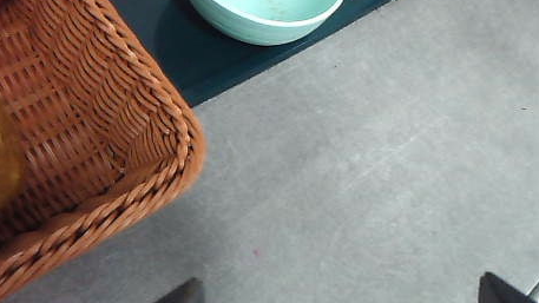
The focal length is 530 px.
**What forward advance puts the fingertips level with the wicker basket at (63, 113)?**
202 millimeters

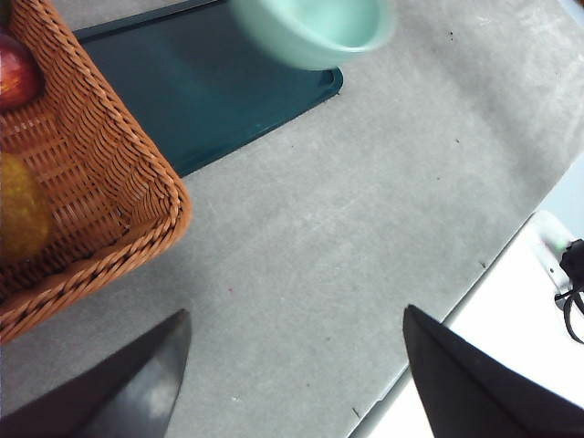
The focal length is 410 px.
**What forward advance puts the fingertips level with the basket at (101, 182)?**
201 millimeters

